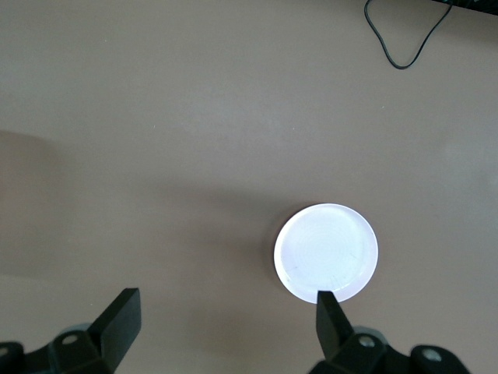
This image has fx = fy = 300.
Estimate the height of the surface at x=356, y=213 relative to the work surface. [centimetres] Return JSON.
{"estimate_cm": 1.9}

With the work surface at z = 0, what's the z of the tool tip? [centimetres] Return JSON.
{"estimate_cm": 37.9}

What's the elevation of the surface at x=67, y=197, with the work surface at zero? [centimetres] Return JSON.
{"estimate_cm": 0.0}

